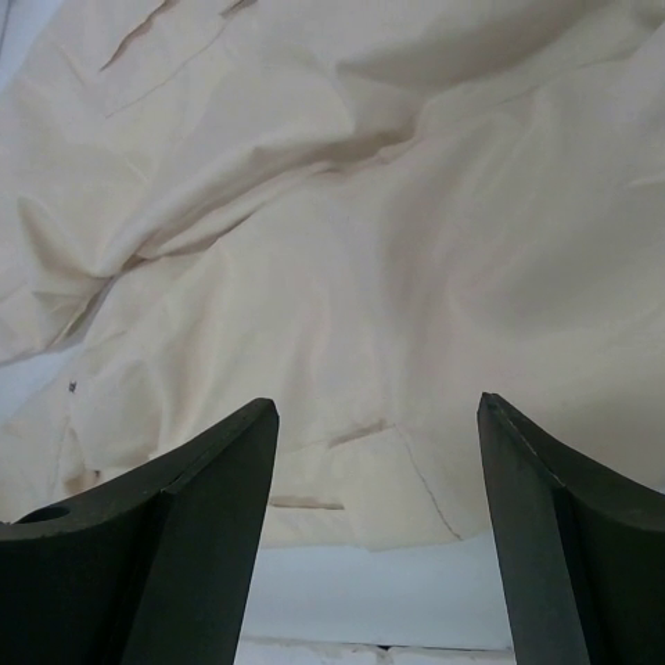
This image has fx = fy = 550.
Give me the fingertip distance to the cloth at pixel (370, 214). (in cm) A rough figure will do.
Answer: Something like 16 cm.
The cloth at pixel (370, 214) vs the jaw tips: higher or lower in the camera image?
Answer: The cloth at pixel (370, 214) is higher in the camera image.
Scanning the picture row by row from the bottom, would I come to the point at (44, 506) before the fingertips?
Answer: Yes.
